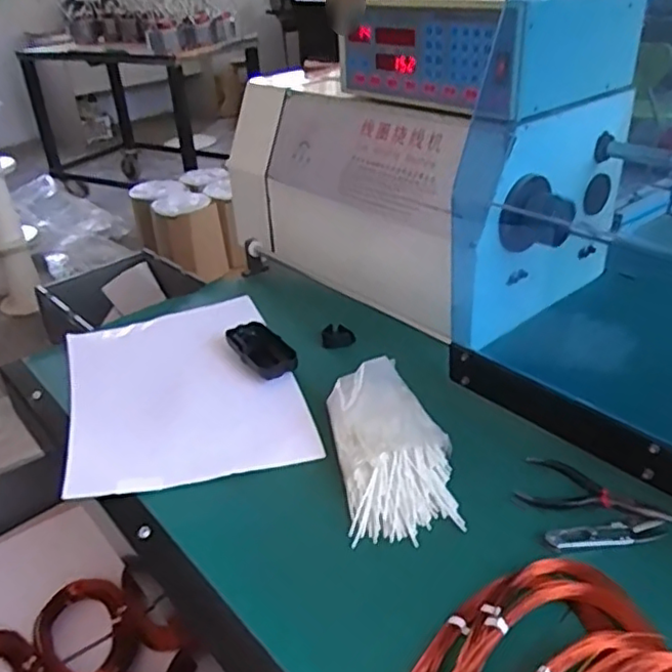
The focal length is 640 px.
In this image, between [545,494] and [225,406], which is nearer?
[545,494]

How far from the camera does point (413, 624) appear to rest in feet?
1.594

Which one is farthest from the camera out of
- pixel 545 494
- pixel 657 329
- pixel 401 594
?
pixel 657 329

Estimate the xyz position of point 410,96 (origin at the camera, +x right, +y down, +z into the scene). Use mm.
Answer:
(94, -301, 807)

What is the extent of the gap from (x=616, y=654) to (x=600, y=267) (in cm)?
62.0

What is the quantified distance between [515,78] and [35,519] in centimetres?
101.1

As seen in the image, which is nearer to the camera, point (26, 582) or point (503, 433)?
point (503, 433)

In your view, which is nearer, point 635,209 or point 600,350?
point 600,350

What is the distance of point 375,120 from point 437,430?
1.442ft

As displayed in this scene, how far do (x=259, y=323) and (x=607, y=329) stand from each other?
44.3 centimetres

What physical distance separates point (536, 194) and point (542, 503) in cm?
35.7

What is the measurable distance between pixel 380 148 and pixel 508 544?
528 mm

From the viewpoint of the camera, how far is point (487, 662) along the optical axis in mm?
432

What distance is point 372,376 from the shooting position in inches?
27.05

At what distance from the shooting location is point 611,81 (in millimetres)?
786

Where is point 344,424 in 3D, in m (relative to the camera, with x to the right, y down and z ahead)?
(0.009, 0.088, 0.638)

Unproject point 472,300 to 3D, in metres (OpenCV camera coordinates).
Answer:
(0.161, -0.042, 0.754)

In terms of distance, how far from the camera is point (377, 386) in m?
0.674

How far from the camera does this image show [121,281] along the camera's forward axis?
264.0 cm

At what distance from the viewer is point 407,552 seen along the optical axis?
537mm

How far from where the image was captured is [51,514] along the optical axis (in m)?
1.115

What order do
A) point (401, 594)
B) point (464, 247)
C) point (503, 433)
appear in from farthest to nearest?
point (464, 247), point (503, 433), point (401, 594)

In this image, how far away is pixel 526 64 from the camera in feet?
2.181
